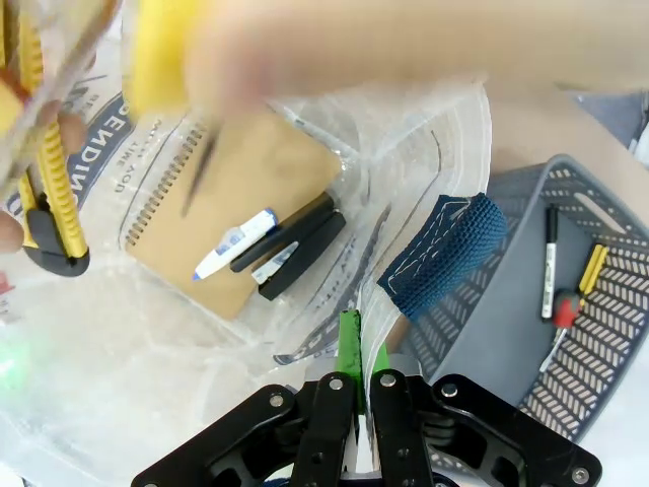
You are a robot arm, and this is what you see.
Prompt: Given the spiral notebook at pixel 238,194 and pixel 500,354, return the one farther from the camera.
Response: Pixel 500,354 is further.

